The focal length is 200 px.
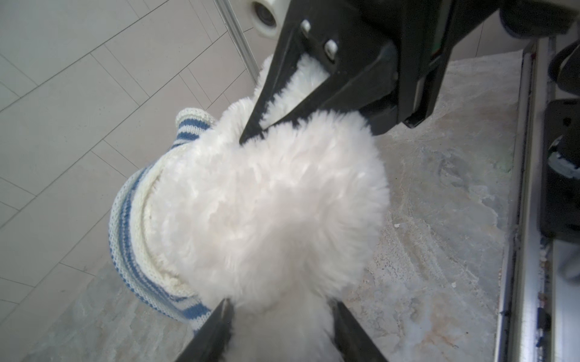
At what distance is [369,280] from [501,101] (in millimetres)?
346

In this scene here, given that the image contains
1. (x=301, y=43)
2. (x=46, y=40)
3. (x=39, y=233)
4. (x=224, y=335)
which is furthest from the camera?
(x=39, y=233)

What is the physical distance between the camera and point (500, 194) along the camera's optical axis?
0.25 meters

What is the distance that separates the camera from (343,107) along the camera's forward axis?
8.6cm

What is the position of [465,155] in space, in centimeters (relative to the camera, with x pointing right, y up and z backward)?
(27.2, 5.1, -29.6)

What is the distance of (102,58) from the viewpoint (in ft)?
1.58

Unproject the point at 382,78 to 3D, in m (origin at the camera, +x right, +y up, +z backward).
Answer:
(0.039, 0.041, -0.078)

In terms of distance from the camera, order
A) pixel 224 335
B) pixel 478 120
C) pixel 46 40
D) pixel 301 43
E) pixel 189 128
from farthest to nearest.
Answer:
pixel 46 40 > pixel 478 120 > pixel 189 128 > pixel 301 43 > pixel 224 335

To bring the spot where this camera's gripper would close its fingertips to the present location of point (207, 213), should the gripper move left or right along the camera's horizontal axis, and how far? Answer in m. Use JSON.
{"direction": "left", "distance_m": 0.033}

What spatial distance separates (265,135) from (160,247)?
0.08m

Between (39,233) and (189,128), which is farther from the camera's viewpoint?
(39,233)

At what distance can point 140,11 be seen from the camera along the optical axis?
517mm

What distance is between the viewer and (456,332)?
0.20 metres

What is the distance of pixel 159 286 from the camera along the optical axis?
4.68 inches

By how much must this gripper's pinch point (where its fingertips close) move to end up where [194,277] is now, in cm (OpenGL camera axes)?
(-3.9, 1.4, -0.1)

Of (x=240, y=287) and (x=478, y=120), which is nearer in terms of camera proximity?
(x=240, y=287)

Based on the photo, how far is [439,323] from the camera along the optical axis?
20.6cm

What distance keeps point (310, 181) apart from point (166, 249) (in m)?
0.08

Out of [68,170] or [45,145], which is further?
[68,170]

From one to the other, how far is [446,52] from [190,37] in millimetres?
732

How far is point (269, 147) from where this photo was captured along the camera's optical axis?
97 millimetres

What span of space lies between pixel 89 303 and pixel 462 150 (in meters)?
0.78

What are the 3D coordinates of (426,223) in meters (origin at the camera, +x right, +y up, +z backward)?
(0.192, -0.037, -0.265)

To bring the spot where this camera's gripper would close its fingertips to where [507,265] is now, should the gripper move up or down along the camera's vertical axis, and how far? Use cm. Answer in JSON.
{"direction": "down", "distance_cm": 1.9}

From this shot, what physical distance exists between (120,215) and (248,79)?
77.7 centimetres

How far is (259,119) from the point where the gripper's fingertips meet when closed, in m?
0.09

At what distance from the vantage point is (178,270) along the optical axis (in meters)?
0.10
